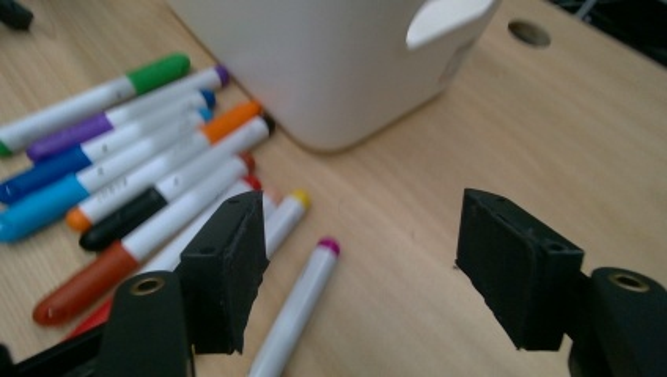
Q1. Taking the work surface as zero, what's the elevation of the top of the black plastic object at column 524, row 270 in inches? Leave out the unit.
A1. 5.0

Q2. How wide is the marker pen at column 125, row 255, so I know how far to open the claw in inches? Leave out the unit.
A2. 0.6

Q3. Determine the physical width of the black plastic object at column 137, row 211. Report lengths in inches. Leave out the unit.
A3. 0.5

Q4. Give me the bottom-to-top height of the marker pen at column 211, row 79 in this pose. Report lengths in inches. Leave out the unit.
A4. 0.6

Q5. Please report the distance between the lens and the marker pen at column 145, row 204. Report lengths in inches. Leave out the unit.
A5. 7.5

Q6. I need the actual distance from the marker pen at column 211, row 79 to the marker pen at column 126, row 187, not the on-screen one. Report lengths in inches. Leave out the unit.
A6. 4.0

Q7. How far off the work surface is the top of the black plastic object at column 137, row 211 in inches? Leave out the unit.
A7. 0.6

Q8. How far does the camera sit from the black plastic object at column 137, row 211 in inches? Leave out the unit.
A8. 7.4

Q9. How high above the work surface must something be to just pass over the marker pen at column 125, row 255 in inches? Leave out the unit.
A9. 0.6

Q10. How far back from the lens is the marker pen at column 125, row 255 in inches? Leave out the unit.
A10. 6.9

